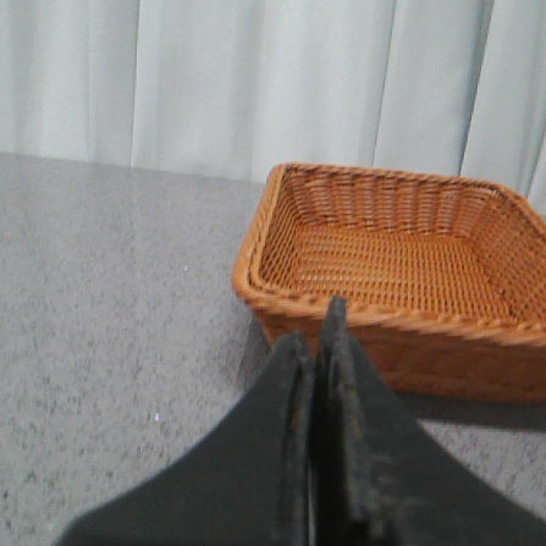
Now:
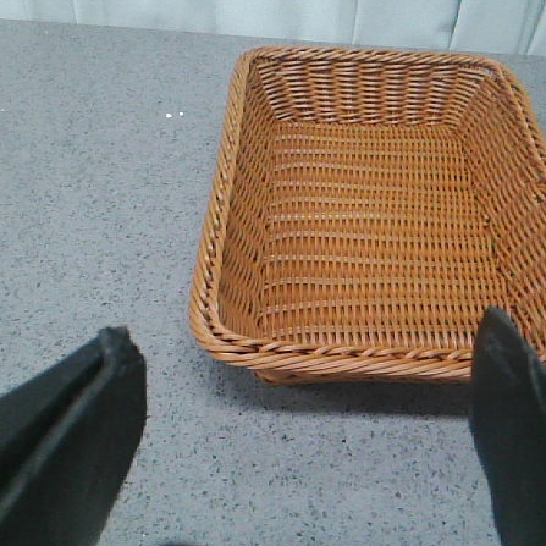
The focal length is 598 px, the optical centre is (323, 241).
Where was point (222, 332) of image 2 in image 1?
[263, 287]
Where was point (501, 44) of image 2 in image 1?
hidden
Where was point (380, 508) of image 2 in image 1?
hidden
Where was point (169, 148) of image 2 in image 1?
[205, 236]
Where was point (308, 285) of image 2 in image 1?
hidden
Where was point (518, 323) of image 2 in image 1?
hidden
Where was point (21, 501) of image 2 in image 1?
on the gripper
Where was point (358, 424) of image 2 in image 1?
hidden
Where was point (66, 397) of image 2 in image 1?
on the gripper
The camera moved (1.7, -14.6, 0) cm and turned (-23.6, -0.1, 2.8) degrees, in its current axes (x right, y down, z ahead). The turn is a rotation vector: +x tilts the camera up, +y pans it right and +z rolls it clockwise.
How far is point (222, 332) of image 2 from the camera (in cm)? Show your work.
Same point in image 1: (263, 287)
Lens distortion: small
Without the rotation = (263, 287) rotated by (23.6, 0.1, -2.8) degrees = (257, 36)
Shift in y = 36 - 332 = -296 px
Pixels from centre = 36 - 241 = -205 px
Depth = (focal length * move down - pixels from centre * move ahead) / shift = (598 * (-14.6) - (-205) * 0) / (-296) = (-8730.8 - 0) / (-296) = -8730.8 / (-296) = 29.5 cm
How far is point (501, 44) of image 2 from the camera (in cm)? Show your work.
Same point in image 1: hidden, so can't triangulate
Depth by eye ≈ 70.3 cm
